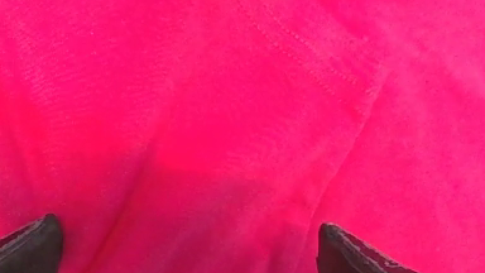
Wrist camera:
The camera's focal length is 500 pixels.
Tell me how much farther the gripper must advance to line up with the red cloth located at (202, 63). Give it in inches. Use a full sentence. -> The fingertips would draw even with the red cloth located at (202, 63) after a forward move of 1.9 in.
